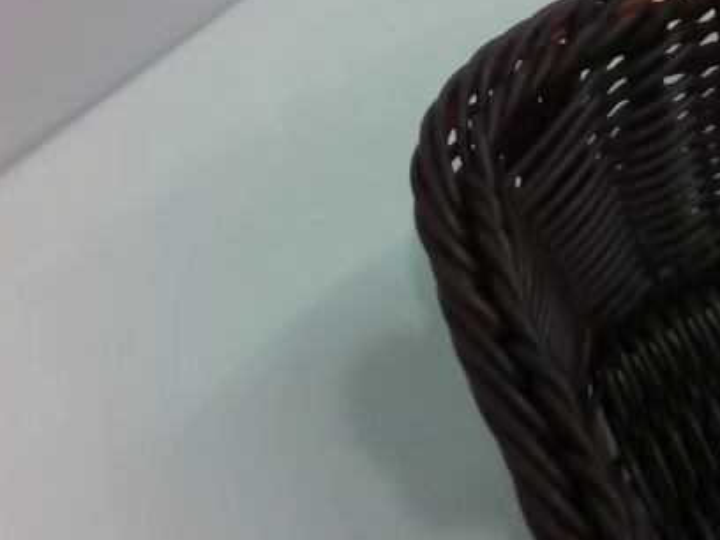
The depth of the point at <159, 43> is 49.5 cm.
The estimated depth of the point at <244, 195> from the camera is 47.5 cm.
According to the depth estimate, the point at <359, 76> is 48.2 cm from the camera.
